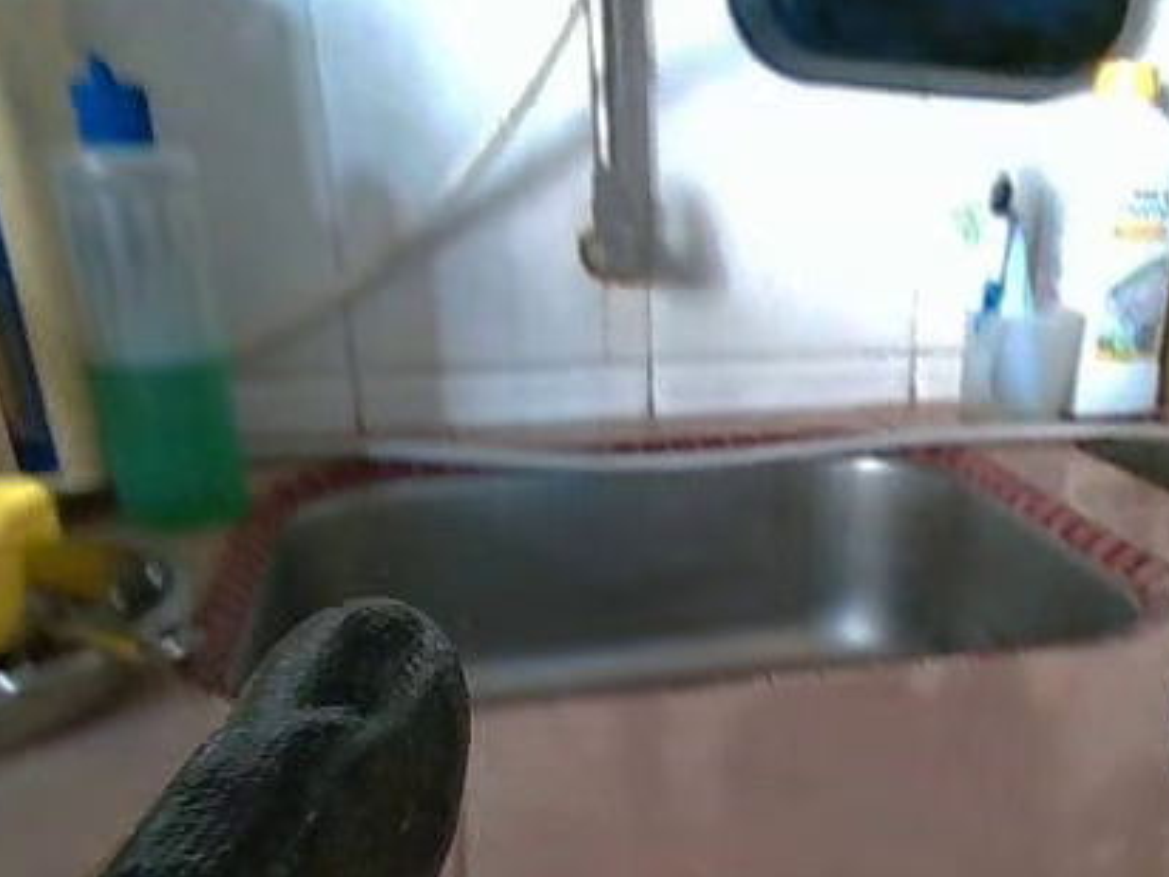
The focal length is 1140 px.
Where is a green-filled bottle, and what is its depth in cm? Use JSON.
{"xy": [137, 324], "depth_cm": 49.7}
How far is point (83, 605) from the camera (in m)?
0.397
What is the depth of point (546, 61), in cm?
63.4
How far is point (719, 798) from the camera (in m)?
0.329
